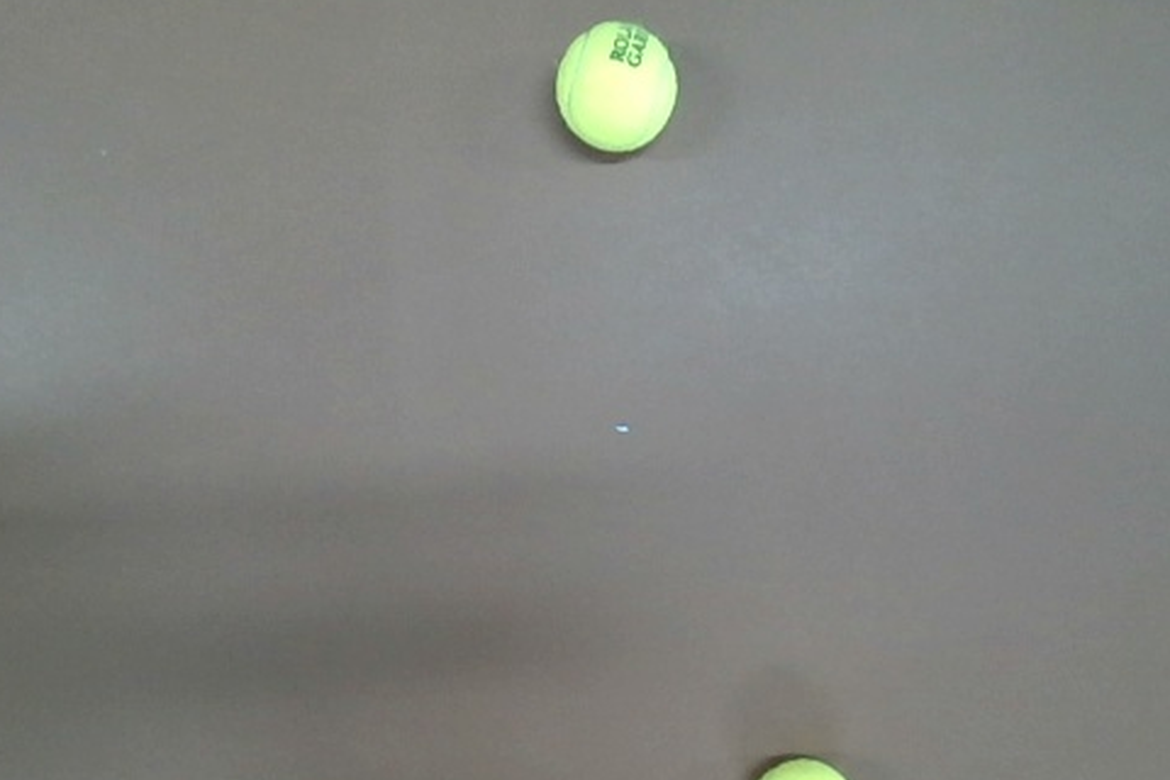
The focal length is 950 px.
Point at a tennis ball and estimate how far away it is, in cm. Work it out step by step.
Position in the image: (615, 74)
Edges: (556, 87), (676, 87)
Apparent size = 676 − 556 = 120 px
Physical size ≈ 6.7 cm
Depth = focal length × physical size / apparent size = 950 × 6.7 / 120 = 53.0 cm
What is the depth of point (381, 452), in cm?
60.9
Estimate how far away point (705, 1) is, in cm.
55.6
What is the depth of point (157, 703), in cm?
64.3
